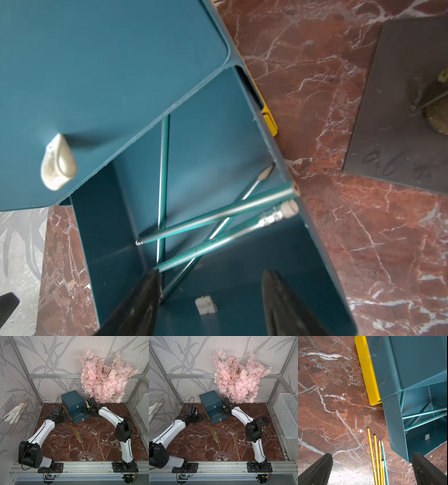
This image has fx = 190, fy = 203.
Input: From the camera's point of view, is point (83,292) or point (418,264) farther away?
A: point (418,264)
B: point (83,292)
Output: B: point (83,292)
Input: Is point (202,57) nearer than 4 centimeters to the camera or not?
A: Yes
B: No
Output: B: No
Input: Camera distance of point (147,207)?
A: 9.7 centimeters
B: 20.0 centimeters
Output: B: 20.0 centimeters
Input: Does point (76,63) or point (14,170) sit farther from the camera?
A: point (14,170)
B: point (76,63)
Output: A: point (14,170)
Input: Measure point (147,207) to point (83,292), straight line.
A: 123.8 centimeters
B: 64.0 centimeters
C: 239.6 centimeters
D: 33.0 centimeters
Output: D: 33.0 centimeters
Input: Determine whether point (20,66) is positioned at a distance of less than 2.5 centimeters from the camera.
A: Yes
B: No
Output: B: No
